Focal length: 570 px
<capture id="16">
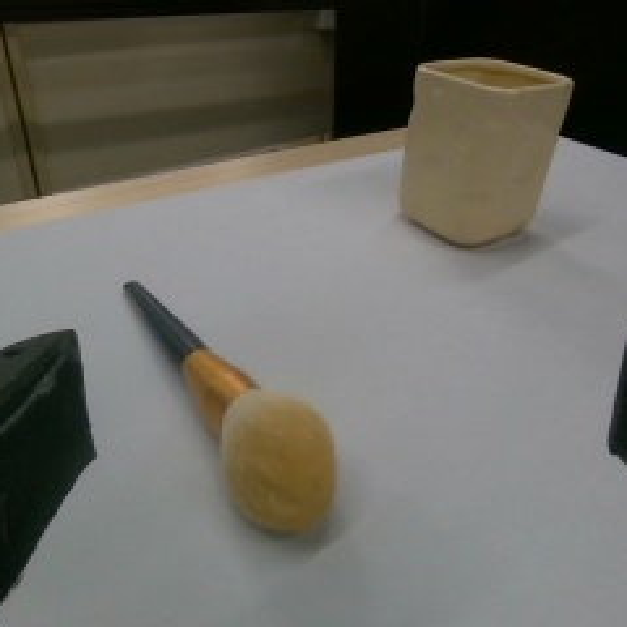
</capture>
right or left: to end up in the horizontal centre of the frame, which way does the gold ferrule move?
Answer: right
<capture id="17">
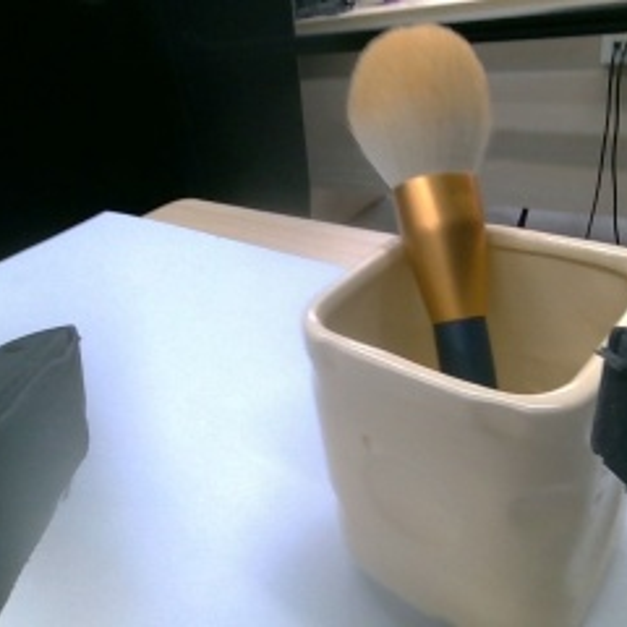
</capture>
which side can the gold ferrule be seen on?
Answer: right
